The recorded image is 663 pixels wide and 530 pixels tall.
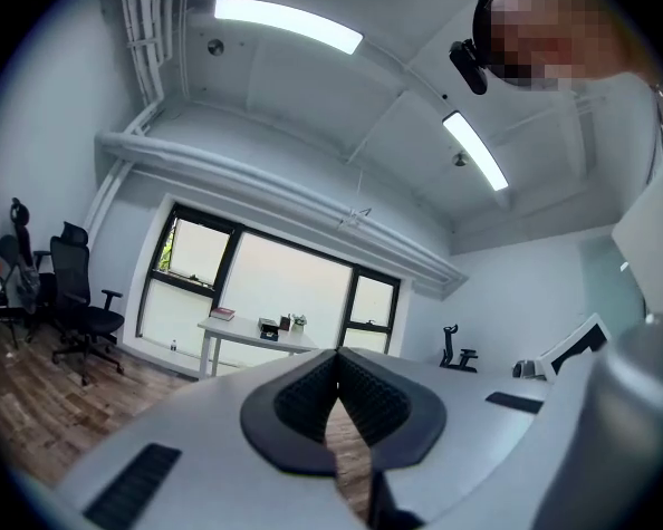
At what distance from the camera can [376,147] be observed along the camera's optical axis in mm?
2059

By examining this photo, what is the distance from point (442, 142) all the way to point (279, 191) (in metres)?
2.134

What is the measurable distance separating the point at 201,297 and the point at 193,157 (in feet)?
4.757

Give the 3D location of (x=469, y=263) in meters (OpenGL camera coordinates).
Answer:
(2.539, 0.030, -2.588)

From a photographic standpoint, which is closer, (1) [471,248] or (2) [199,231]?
(2) [199,231]

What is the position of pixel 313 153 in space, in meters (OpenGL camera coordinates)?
(-0.244, 1.465, -1.974)

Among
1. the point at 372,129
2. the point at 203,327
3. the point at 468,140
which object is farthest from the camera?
the point at 372,129

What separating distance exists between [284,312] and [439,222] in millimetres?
3216

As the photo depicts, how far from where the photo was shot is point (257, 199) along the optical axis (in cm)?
170.6

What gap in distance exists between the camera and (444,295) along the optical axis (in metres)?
2.876

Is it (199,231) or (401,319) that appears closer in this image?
(199,231)

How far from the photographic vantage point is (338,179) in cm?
208.1

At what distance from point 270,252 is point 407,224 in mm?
2095

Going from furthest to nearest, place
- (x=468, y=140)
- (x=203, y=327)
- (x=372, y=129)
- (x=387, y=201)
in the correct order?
(x=387, y=201)
(x=372, y=129)
(x=468, y=140)
(x=203, y=327)

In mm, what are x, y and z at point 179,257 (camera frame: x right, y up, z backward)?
(-1819, 101, -1617)

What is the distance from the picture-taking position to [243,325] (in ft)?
4.250

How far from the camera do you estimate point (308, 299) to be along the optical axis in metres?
2.197

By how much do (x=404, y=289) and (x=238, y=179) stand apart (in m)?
2.696

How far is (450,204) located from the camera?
2654 mm

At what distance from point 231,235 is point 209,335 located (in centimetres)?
125.2

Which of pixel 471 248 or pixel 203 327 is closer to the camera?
pixel 203 327

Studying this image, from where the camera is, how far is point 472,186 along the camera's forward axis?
210.9 centimetres

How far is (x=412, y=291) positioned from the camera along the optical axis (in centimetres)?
251.8
